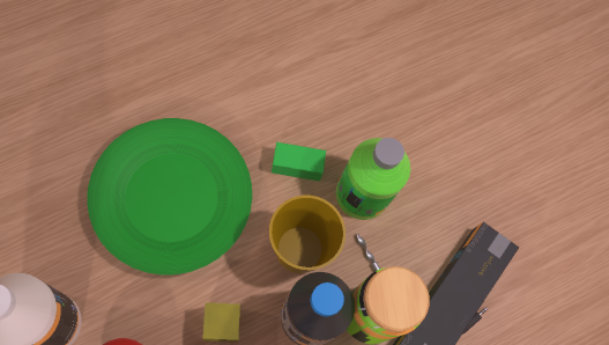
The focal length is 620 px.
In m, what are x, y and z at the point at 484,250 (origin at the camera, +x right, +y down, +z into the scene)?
(0.207, 0.090, 0.732)

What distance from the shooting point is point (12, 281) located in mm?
561

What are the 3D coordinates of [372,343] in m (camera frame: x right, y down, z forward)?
(0.076, 0.191, 0.701)

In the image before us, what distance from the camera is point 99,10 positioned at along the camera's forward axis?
2.719 feet

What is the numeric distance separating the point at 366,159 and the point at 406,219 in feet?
0.469

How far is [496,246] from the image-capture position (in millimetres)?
736

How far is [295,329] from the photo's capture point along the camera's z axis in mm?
628

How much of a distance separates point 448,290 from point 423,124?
22.3cm

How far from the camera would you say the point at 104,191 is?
28.83 inches

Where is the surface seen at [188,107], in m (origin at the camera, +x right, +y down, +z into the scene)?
(-0.149, -0.084, 0.795)

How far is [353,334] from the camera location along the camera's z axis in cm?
70.1

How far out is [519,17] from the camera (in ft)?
2.928

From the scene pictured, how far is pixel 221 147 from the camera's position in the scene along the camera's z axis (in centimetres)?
76.5

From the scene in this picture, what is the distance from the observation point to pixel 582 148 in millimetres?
833

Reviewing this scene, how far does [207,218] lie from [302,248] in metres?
0.119
